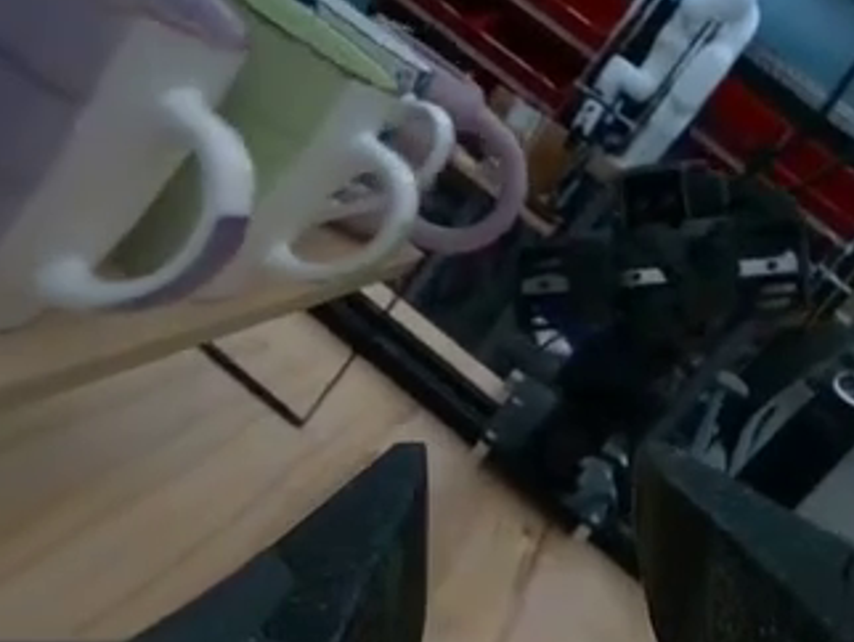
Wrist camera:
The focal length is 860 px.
<question>how far away is the handle at pixel (x=70, y=285) from the camera in this shot</question>
<answer>21 cm.</answer>
<question>What's the horizontal offset of the handle at pixel (x=70, y=285) from the tool tip in this view?</question>
<answer>Left: 11 cm.</answer>
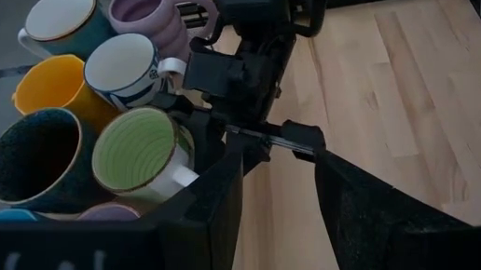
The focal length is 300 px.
<question>how far away is the dark mug at pixel (x=37, y=176) from the camera in this shot</question>
<answer>33 cm.</answer>
<question>What's the horizontal offset of the green mug at pixel (x=144, y=151) from the tool tip in this view?</question>
<answer>Left: 12 cm.</answer>
